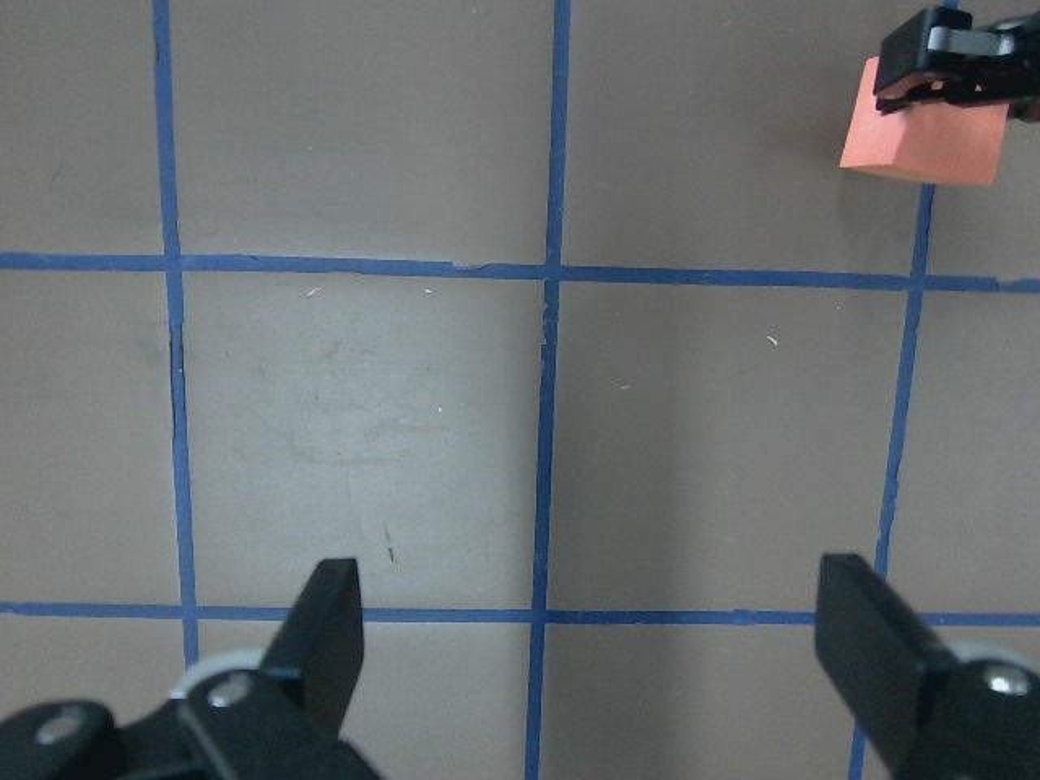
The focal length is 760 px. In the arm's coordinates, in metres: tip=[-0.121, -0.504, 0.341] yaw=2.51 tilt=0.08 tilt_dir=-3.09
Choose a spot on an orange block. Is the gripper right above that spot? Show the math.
Orange block: at (922, 138)
Going straight down, the gripper lands at: (532, 364)
Offset right in the image: about 0.212 m
Offset up in the image: about 0.128 m
Image right, in the arm's axes = (cos(yaw), sin(yaw)) = (cos(2.51), sin(2.51)) = (-0.807, 0.590)
Image up, in the arm's axes = (-sin(yaw), cos(yaw)) = (-0.590, -0.807)
Move = offset right * image right + offset up * image up = 0.212 * (-0.807, 0.590) + 0.128 * (-0.590, -0.807) = (-0.247, 0.022) m
Target = tip + move = (-0.121, -0.504) + (-0.247, 0.022) = (-0.368, -0.482) m
Length of the move = sqrt((-0.247)^2 + 0.022^2) = 0.248 m
Lined up (within 0.02 m)? 0.248 >= 0.02, so no
